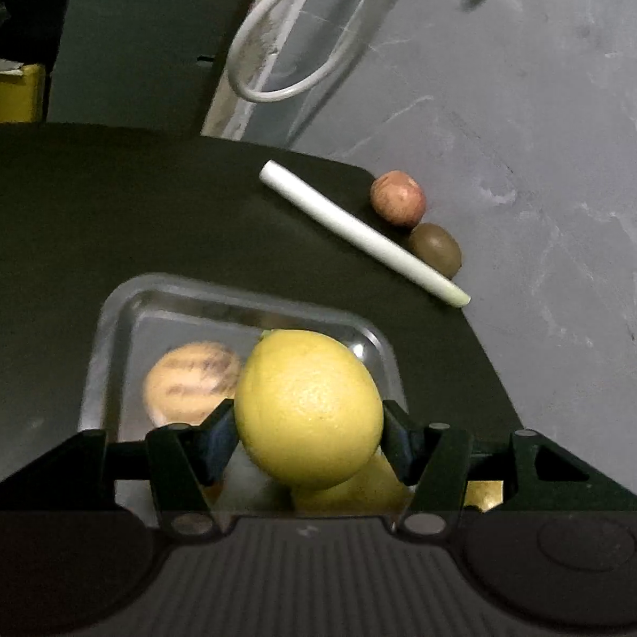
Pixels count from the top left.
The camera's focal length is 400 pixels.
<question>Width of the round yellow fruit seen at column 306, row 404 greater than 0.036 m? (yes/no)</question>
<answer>Yes</answer>
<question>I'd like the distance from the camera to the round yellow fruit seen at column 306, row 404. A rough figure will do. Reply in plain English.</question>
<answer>The image puts the round yellow fruit seen at column 306, row 404 at a depth of 0.12 m.</answer>
